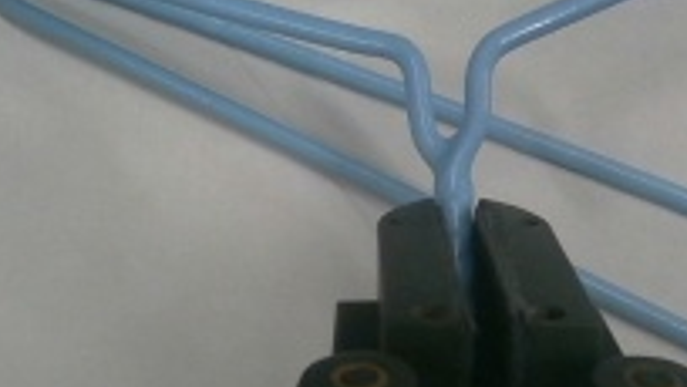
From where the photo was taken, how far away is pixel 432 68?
15.4 cm

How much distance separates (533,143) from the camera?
0.482ft

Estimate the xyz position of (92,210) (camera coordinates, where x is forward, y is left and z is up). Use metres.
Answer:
(0.157, 0.052, -0.004)

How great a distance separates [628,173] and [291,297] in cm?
7.2

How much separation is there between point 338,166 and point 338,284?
24 millimetres

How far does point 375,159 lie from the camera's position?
0.152 metres

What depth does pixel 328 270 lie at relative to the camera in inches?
5.89

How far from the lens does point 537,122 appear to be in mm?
150

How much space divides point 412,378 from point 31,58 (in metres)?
0.130

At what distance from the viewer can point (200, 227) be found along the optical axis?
15.4 centimetres

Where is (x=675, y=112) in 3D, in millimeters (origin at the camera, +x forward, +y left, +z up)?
(147, -68, 17)

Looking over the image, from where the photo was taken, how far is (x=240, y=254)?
15.2 cm

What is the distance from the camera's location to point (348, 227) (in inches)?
5.93

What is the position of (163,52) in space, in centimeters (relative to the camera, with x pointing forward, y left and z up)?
(16.1, 3.8, 3.0)

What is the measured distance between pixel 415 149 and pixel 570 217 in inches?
1.35

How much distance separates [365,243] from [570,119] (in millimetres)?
49

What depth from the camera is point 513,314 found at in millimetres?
73

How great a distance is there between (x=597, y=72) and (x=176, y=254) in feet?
0.311
